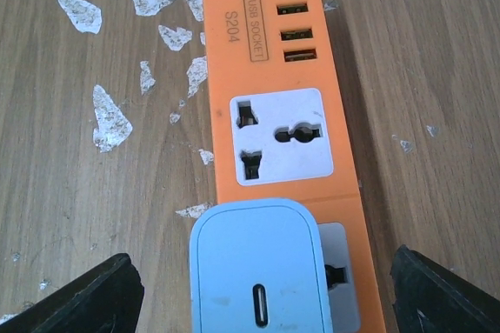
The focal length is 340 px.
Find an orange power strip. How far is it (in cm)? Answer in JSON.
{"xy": [268, 47], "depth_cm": 13.2}
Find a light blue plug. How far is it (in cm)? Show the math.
Position in the image: (258, 284)
Endpoints: (190, 285), (325, 279)
Span in pixels = √((325 - 190)² + (285 - 279)²) = 135 px
Physical span ≈ 2.7 cm
Depth = focal length × physical span / span in pixels = 340 × 2.7 / 135 = 6.8 cm
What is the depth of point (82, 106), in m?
0.160
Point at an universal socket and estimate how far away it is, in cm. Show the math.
Position in the image: (290, 136)
Endpoints: (233, 141), (327, 131)
Span in pixels = √((327 - 233)² + (141 - 131)²) = 95 px
Physical span ≈ 3.4 cm
Depth = focal length × physical span / span in pixels = 340 × 3.4 / 95 = 12.2 cm
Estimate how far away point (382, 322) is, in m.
0.104
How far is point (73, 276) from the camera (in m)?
0.138
